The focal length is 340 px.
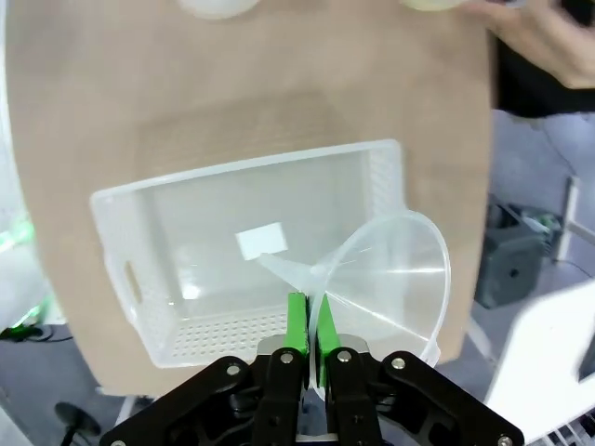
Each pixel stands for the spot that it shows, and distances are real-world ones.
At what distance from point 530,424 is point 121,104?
110.1 centimetres

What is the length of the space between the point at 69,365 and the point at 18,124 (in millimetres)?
1849

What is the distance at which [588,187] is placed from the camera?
1346mm

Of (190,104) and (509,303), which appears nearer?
(190,104)

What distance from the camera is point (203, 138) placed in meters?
0.33

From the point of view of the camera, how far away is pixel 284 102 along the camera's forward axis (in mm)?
327

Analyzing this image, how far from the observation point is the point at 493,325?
56.43 inches

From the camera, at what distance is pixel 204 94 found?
317 mm

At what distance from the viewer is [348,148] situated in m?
0.28

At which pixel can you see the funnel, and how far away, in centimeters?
(390, 269), 18.2 centimeters

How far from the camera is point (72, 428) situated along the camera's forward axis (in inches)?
63.79

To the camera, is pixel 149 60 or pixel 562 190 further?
pixel 562 190

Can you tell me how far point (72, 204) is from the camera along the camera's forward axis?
0.34m

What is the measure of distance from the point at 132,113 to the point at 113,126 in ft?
0.09

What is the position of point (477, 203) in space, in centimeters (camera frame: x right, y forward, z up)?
(22.2, 38.5, 3.2)

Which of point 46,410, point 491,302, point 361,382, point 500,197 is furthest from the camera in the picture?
point 46,410

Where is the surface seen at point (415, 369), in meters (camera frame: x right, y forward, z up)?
(0.036, 0.095, -0.044)

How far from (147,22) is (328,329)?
34.6cm
